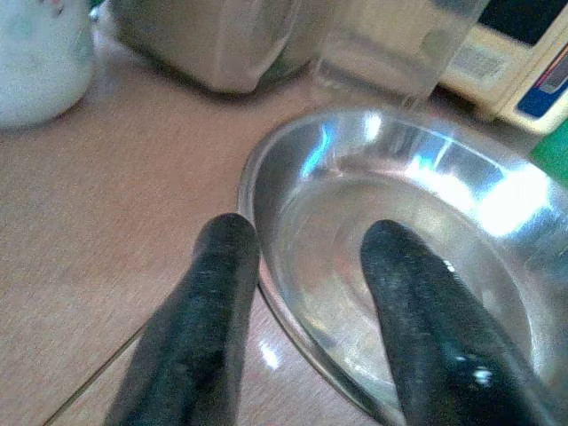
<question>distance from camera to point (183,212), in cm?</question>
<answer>15.8</answer>
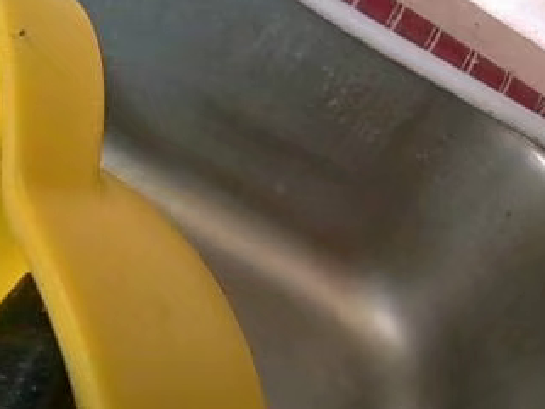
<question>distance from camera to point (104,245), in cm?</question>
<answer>6.9</answer>
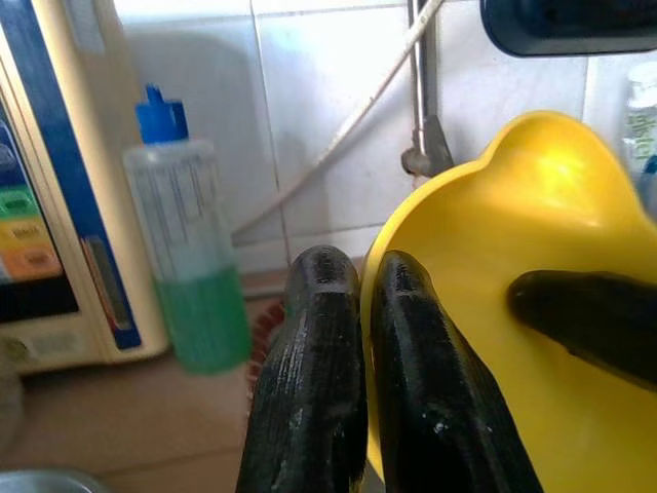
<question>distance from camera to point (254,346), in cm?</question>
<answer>35.4</answer>
